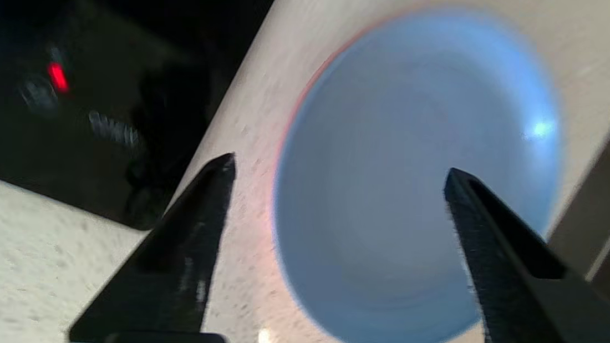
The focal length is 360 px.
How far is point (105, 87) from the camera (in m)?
0.173
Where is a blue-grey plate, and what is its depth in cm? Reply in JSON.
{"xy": [416, 175], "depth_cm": 24.7}
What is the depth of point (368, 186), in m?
0.237
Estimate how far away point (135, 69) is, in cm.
17.6
